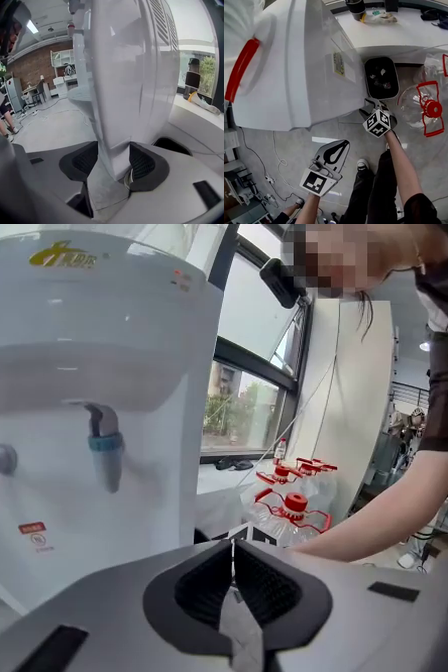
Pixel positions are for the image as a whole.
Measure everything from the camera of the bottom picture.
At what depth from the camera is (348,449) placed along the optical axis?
894 millimetres

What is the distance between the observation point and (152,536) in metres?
0.172

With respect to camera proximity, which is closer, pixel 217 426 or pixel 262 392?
pixel 217 426

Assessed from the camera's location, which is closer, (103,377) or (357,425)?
(103,377)

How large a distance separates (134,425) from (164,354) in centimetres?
6.8

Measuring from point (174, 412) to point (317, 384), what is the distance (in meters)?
1.315

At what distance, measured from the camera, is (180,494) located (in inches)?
7.15

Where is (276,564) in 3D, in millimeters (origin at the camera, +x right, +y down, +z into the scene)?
(27, 60, 63)

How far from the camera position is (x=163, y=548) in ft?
0.613

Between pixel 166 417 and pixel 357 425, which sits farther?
pixel 357 425

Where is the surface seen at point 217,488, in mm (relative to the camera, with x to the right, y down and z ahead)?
(-28, 171, 622)

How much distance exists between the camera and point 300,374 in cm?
116.2

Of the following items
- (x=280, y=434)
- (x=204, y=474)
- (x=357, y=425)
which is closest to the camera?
(x=204, y=474)

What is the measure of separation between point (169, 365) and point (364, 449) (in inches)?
47.18

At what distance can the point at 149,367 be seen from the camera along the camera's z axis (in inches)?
4.66

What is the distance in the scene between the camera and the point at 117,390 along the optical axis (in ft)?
0.355

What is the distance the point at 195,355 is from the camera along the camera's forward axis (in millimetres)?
140

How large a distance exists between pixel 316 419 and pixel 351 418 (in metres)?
0.270

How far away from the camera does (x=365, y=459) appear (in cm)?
79.3

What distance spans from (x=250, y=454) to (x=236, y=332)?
0.797 m

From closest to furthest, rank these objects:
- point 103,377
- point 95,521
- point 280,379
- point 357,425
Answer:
point 103,377 < point 95,521 < point 357,425 < point 280,379

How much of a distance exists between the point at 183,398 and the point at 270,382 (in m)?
1.107

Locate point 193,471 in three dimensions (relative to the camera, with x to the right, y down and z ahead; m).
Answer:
(-0.038, 0.029, 0.183)
